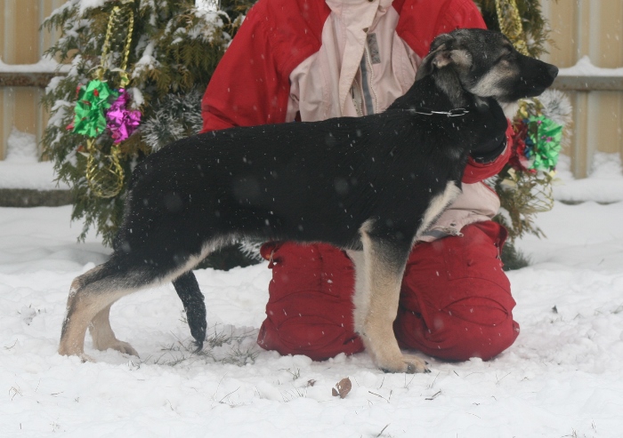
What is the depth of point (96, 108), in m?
4.49
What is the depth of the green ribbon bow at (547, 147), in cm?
473.8
